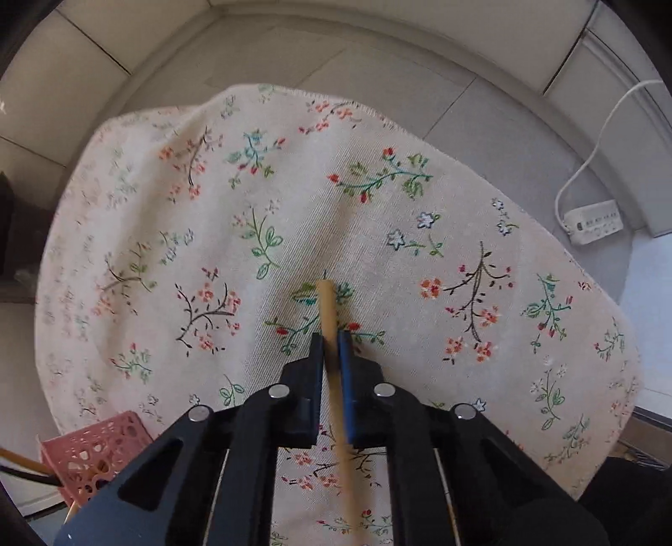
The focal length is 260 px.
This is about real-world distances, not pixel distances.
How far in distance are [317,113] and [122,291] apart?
189mm

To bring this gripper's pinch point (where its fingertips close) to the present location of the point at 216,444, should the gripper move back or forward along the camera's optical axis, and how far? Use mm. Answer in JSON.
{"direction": "back", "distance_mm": 67}

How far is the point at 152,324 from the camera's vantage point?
147mm

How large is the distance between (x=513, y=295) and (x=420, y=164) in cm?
9.0

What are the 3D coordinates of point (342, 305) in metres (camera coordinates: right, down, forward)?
(0.006, 0.014, 0.129)

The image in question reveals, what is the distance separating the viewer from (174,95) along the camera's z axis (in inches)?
20.05

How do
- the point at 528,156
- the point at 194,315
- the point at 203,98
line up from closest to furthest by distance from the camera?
the point at 194,315 → the point at 528,156 → the point at 203,98

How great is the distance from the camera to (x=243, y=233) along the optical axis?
141 millimetres

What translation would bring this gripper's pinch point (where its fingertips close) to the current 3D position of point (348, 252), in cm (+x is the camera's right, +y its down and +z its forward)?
(0.7, -4.9, 0.2)

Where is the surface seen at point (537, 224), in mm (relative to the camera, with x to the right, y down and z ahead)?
(128, -33, 121)

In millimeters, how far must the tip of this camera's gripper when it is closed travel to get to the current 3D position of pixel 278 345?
30

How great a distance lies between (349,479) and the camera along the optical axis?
11.5cm

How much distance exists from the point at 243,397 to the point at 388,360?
0.085m

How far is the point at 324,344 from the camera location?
0.396 feet

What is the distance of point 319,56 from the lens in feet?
1.460

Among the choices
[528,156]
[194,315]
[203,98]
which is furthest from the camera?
[203,98]

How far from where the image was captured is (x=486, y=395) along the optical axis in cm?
11.4

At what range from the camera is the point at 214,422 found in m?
0.065

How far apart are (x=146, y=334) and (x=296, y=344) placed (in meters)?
0.116

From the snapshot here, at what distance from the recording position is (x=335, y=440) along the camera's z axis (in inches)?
4.73

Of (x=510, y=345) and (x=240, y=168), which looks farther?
(x=240, y=168)

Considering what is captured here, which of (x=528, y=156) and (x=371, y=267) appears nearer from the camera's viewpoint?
(x=371, y=267)

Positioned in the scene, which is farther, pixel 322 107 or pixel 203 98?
pixel 203 98

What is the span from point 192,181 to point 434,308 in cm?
17.1

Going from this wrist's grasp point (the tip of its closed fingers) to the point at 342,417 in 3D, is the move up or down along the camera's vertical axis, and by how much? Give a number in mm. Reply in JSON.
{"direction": "down", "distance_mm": 35}

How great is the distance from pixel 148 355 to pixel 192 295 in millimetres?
65

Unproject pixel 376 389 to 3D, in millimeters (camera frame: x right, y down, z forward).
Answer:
(15, 37, 79)
